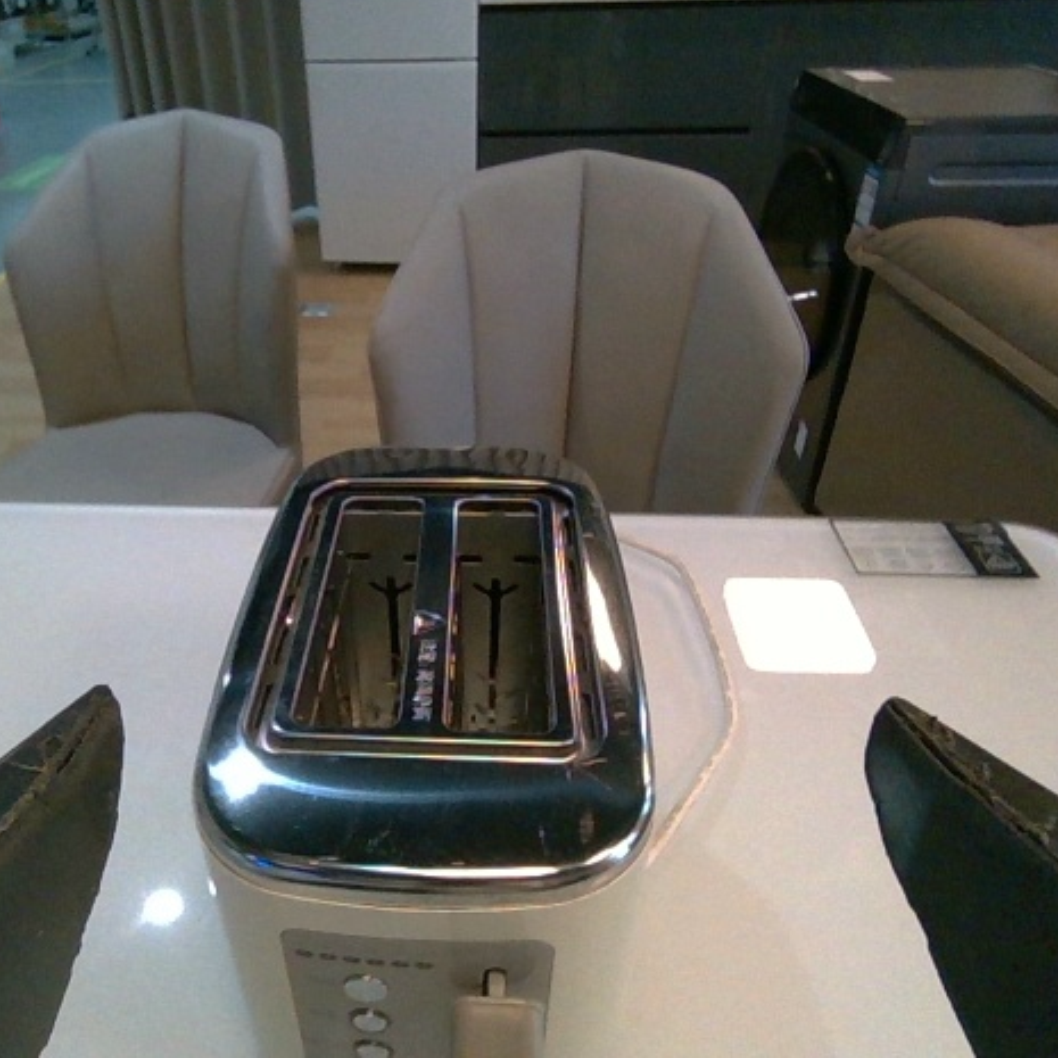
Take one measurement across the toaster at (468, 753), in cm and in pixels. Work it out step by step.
Physical span ~ 15.1 cm
Edges: (199, 753), (649, 753)
Span in pixels = 649 - 199 = 450 px
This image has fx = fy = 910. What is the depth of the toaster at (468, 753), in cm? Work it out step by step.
Depth = focal length * physical span / span in pixels = 910 * 15.1 / 450 = 30.5 cm
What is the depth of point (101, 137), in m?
1.392
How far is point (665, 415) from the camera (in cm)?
114.3
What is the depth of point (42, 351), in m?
1.459
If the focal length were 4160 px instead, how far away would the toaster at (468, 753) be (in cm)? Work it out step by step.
Depth = focal length * physical span / span in pixels = 4160 * 15.1 / 450 = 139.6 cm
